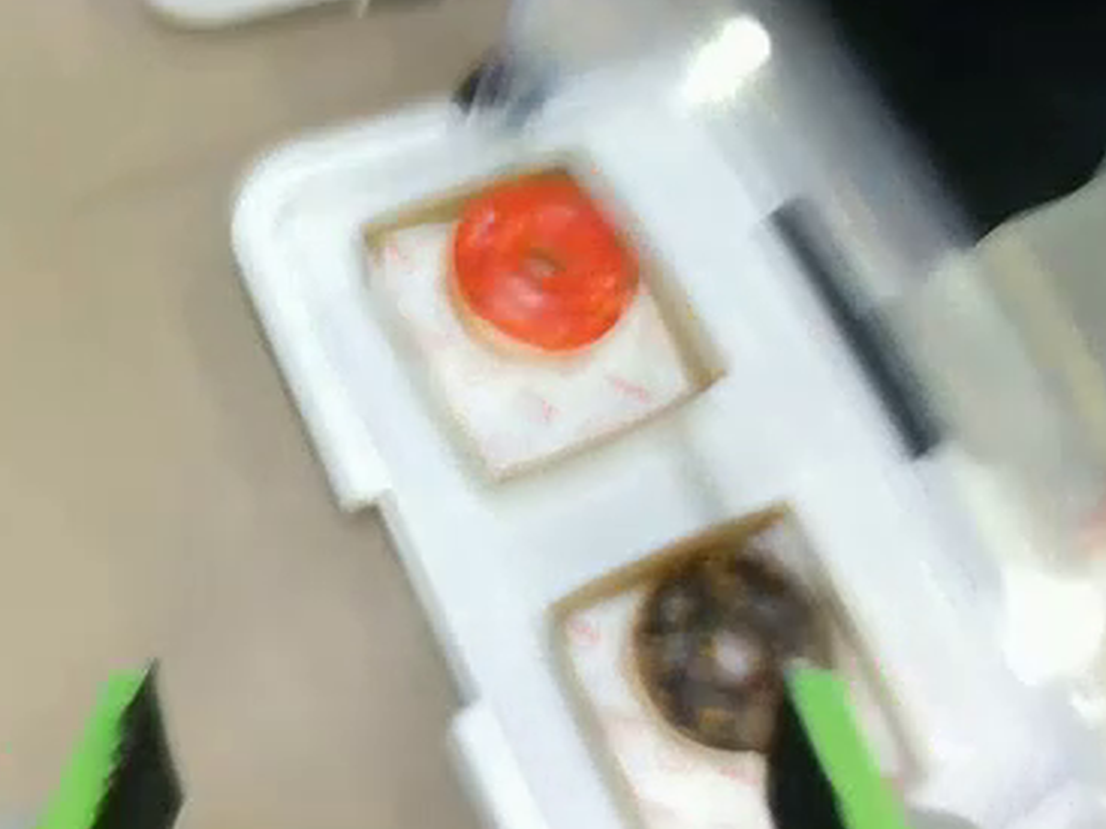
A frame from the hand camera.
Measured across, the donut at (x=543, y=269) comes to 0.089 meters.
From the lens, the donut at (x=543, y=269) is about 0.508 meters away.
